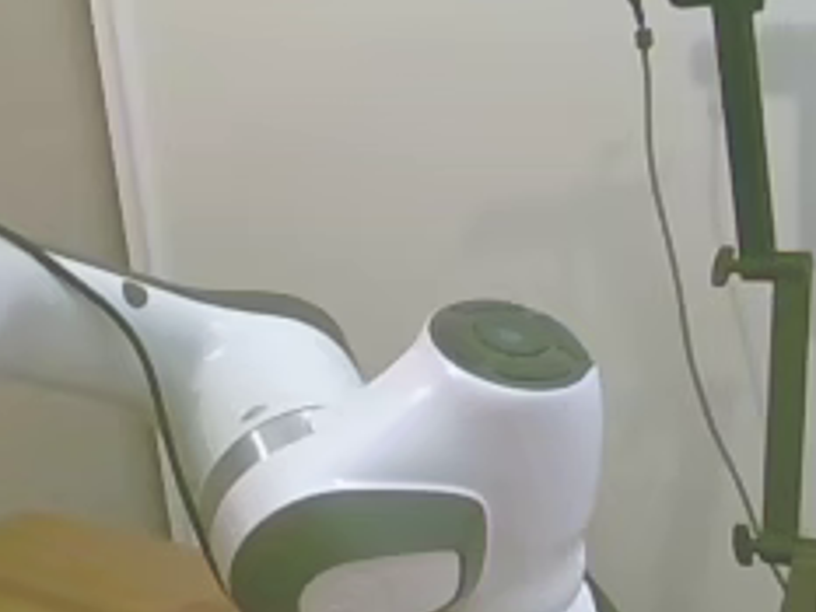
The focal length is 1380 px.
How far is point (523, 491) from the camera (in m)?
0.568
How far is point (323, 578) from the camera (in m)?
0.549
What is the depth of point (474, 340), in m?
0.562
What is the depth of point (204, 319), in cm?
63.0
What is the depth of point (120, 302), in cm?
60.0
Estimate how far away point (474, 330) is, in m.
0.570
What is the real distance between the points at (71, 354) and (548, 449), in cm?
20.6
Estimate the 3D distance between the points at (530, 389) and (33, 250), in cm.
21.4
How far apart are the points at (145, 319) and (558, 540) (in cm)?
20.3
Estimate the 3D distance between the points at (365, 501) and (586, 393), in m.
0.103
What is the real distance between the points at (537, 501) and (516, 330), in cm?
7.2
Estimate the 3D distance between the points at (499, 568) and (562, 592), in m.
0.041
